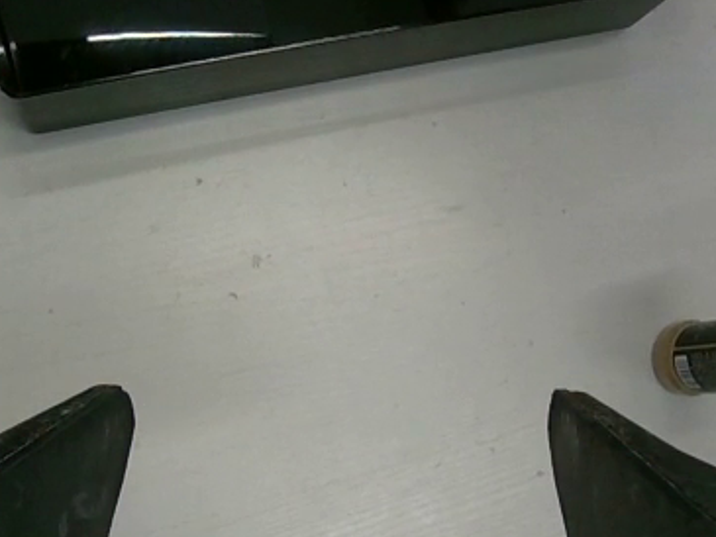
1. Measure how far the point at (436, 253) and the point at (228, 506) are from each other. Report lengths in m.
0.157 m.
2. From the camera's viewpoint, is the point at (569, 55) closer in than the point at (63, 48)? (yes/no)
No.
3. Quick one: depth of the point at (444, 132)? Report lengths in m.
0.395 m.
4. Distance of the point at (342, 267) from camera < 0.5 m? (yes/no)
Yes.
